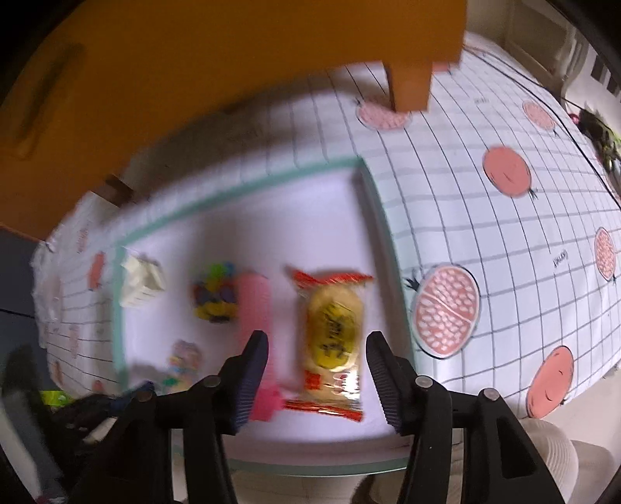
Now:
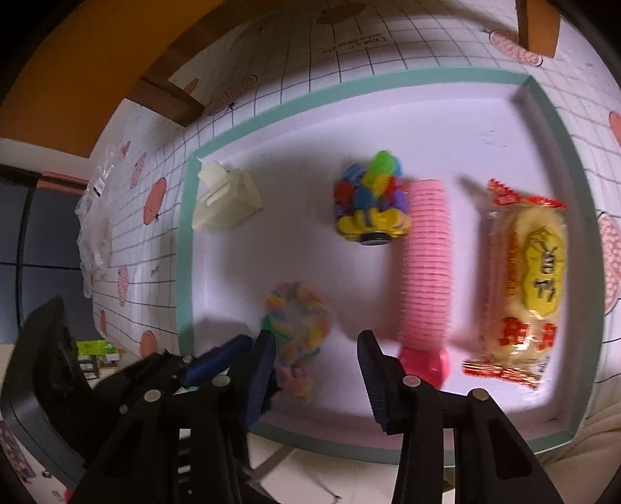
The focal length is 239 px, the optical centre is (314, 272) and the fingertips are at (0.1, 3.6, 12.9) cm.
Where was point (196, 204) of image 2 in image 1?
[122, 286]
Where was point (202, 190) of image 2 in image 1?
[126, 275]
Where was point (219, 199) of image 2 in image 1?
[137, 284]
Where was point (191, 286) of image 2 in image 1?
[122, 346]
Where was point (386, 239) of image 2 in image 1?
[225, 319]
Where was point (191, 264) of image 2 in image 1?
[121, 331]
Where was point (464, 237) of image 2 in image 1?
[285, 311]
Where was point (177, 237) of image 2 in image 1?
[112, 308]
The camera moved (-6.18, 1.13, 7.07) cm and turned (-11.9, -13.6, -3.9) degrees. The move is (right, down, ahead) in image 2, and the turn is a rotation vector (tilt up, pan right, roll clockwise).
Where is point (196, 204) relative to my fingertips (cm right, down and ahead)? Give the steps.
In image 1: (122, 286)
Lens distortion: too large to triangulate
Depth ≈ 17.3 cm
Right of the camera ≈ -9.6 cm
Down from the camera ≈ -5.5 cm
Offset = (right, down, depth) - fingertips = (-9.6, -5.5, 17.3) - (0.1, 3.6, 12.9) = (-9.7, -9.1, 4.4) cm
Between the fingers? no
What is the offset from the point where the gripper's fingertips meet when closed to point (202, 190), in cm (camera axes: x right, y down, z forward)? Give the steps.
In image 1: (126, 275)
Lens distortion: too large to triangulate
Depth ≈ 19.8 cm
Right of the camera ≈ -10.6 cm
Down from the camera ≈ -7.7 cm
Offset = (right, down, depth) - fingertips = (-10.6, -7.7, 19.8) - (0.1, 3.6, 12.9) = (-10.7, -11.3, 6.9) cm
Between the fingers? no
